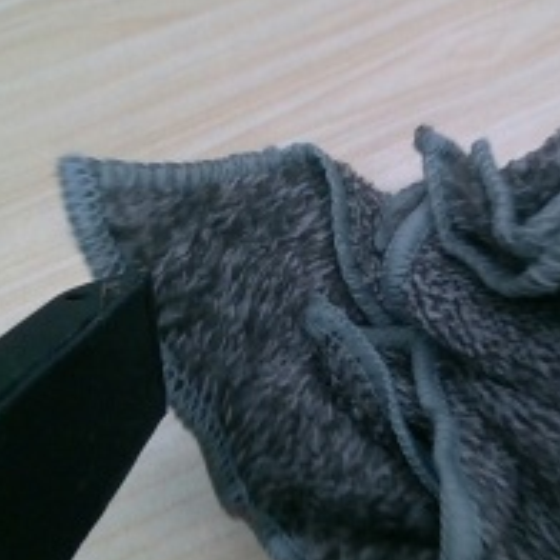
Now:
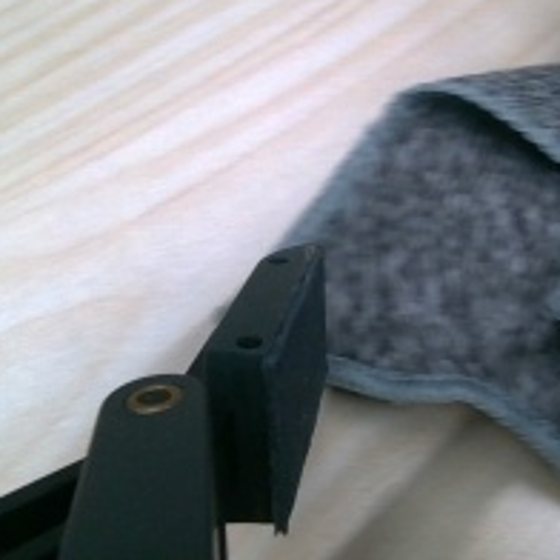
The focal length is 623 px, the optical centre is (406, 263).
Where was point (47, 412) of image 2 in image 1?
out of view
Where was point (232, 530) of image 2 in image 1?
out of view
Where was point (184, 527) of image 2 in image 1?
on the gripper
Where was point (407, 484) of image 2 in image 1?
out of view
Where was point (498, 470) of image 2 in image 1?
out of view
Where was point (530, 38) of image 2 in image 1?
out of view
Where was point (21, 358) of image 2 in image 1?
out of view
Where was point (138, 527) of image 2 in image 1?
on the gripper
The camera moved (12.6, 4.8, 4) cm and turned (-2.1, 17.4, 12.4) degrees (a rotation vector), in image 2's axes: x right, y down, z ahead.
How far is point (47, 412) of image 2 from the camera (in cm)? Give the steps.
Same point in image 1: out of view, so can't triangulate
Estimated depth ≈ 10.8 cm
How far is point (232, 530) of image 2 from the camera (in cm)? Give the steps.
Same point in image 1: out of view, so can't triangulate
Estimated depth ≈ 10.5 cm
